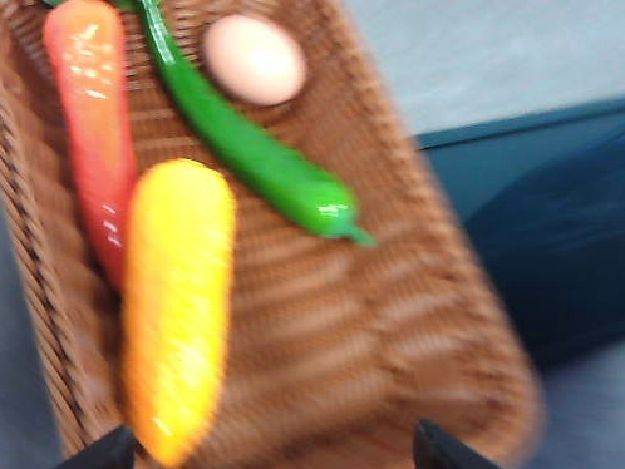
Q: Which border of the frame, right or left, lies furthest from the yellow-orange corn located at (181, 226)?
A: right
Q: Viewing this photo the right way up, on which side of the yellow-orange corn does the orange-red tapered carrot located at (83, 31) appear: left or right?
A: left
Q: Suppose the image is mirrored across its horizontal midline. Is the orange-red tapered carrot then right or left of centre?
A: left
